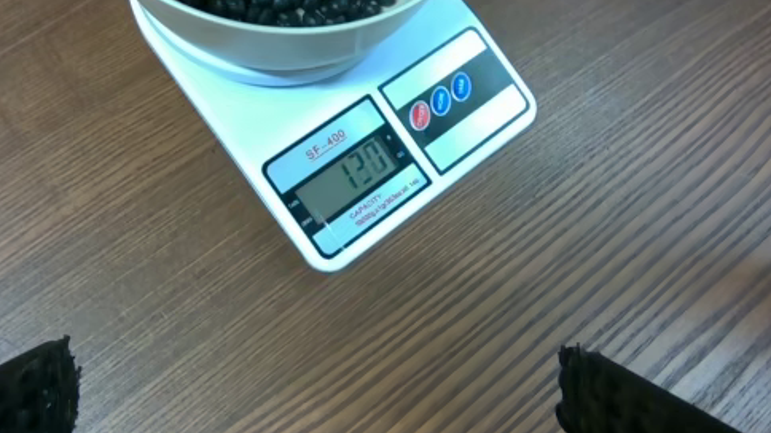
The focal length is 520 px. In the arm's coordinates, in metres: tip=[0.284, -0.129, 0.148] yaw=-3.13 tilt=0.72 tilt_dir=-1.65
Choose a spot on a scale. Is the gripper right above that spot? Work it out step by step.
Scale: pixel (344, 175)
Spot straight below the gripper: (299, 345)
Gap right in the image ≈ 0.019 m
Gap up in the image ≈ 0.080 m
Image right, in the arm's axes = (cos(yaw), sin(yaw)) = (cos(-3.13), sin(-3.13)) = (-1.000, -0.012)
Image up, in the arm's axes = (-sin(yaw), cos(yaw)) = (0.012, -1.000)
Move = gap right × image right + gap up × image up = 0.019 × (-1.000, -0.012) + 0.080 × (0.012, -1.000) = (-0.018, -0.080) m
Goal = tip + move = (0.284, -0.129) + (-0.018, -0.080) = (0.266, -0.209) m
Distance to move = √((-0.018)² + (-0.080)²) = 0.082 m
Lined up (within 0.02 m)? 0.082 ≥ 0.02, so no
